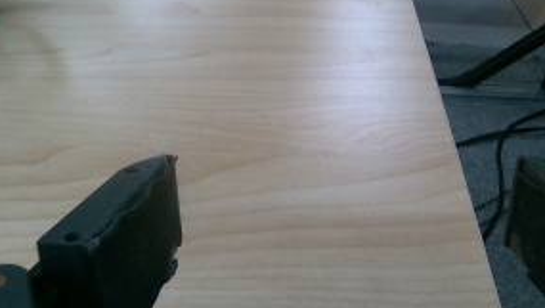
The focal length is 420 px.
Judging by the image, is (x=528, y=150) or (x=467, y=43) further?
(x=467, y=43)

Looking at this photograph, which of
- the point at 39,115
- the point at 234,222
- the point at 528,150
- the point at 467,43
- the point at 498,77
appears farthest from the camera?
the point at 467,43

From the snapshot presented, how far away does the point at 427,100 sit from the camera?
0.235 m

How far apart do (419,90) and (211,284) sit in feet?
0.535

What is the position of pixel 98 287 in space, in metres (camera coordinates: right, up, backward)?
(-0.027, -0.021, -0.067)

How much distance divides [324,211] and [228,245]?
0.043 m

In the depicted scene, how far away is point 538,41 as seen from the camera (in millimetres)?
1151

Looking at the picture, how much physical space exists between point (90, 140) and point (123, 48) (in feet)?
0.310

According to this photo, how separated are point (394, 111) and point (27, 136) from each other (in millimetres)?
197

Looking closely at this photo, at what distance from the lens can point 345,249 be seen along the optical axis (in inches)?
6.53

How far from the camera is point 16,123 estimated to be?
23.8 centimetres

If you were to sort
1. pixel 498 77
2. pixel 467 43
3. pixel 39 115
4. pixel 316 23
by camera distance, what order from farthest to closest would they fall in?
pixel 467 43
pixel 498 77
pixel 316 23
pixel 39 115

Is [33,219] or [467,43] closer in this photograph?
[33,219]

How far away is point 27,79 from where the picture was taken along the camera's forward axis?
271mm

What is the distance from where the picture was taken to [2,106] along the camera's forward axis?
0.822ft

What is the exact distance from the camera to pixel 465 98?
1282 millimetres

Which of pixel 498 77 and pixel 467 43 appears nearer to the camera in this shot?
pixel 498 77

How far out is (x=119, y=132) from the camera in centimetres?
22.7

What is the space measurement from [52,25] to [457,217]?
1.020 feet

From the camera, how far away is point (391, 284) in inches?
6.04

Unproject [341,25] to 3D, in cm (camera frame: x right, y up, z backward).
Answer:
(5.2, 9.5, -30.5)

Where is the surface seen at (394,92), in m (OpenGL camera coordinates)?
(0.073, 0.036, -0.242)

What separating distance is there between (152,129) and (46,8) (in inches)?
7.64
